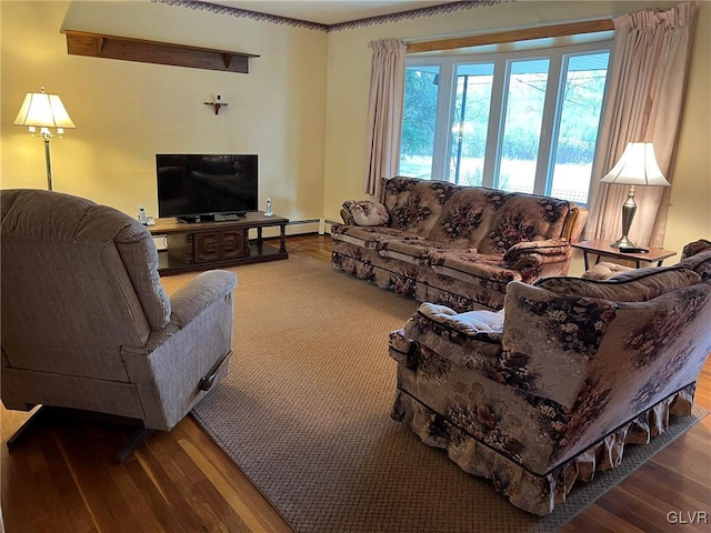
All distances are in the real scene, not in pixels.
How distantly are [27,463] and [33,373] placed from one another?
0.37 metres

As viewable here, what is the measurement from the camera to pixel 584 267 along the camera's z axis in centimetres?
408

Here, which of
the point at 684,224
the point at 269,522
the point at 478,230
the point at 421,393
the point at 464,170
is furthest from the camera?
the point at 464,170

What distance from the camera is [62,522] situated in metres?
1.75

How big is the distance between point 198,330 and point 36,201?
2.71 feet

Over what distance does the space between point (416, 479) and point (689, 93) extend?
127 inches

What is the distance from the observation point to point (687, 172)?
3510mm

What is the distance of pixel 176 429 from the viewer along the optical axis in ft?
7.63

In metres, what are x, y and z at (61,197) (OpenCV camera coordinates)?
(-1.05, -0.25, 1.77)

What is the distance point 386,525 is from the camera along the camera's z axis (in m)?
1.80

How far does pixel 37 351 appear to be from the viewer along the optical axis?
1.98 m

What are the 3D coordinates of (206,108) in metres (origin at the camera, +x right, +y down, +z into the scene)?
(-1.57, -1.66, 5.21)

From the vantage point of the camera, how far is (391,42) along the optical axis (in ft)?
17.2

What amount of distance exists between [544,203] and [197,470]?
3137 mm

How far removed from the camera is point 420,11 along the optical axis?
4.98 meters

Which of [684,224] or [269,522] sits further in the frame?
[684,224]

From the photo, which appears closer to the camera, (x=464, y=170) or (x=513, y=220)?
(x=513, y=220)

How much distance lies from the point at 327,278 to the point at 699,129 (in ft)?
10.2

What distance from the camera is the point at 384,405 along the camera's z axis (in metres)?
2.58

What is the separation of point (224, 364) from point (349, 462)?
89 centimetres

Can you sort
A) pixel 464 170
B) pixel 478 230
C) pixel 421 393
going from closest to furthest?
pixel 421 393 < pixel 478 230 < pixel 464 170

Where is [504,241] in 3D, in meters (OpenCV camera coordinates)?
(1.21, -0.20, 4.03)

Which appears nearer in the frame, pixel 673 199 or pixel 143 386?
pixel 143 386
